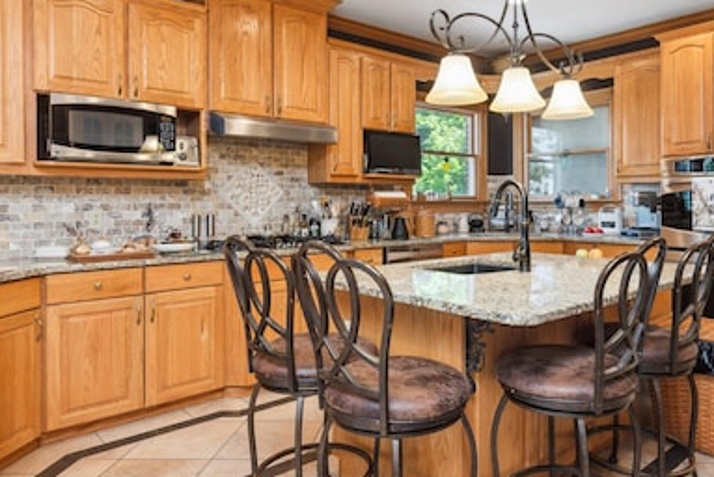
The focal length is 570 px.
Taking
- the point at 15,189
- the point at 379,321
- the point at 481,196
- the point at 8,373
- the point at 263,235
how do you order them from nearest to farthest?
the point at 379,321 → the point at 8,373 → the point at 15,189 → the point at 263,235 → the point at 481,196

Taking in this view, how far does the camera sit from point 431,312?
200 cm

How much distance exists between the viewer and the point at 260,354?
213 cm

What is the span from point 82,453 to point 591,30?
4538 mm

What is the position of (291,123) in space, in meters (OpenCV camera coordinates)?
(-0.43, -0.79, 3.94)

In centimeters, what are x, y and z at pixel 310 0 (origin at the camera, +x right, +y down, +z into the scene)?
(-31, -164, 389)

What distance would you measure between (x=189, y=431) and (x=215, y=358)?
462mm

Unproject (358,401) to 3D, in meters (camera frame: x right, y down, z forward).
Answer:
(0.01, 0.45, 1.63)

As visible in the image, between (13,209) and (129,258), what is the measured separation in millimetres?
679

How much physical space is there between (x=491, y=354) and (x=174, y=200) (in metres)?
2.56

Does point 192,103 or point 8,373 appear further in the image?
point 192,103

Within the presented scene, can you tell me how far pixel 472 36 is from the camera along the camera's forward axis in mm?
4815

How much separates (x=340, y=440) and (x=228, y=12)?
2.63 m

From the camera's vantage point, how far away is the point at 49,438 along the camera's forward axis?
3.03 m

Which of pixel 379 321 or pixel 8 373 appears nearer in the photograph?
pixel 379 321

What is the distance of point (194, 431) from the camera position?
10.2ft

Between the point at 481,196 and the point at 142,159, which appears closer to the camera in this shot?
the point at 142,159

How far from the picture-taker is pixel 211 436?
3.03m

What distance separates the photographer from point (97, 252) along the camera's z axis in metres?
3.27

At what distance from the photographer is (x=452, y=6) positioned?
4076mm

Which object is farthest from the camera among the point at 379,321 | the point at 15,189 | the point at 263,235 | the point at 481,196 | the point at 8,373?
the point at 481,196

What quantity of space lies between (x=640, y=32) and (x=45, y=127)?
13.9 ft

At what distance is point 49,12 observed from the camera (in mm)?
3094
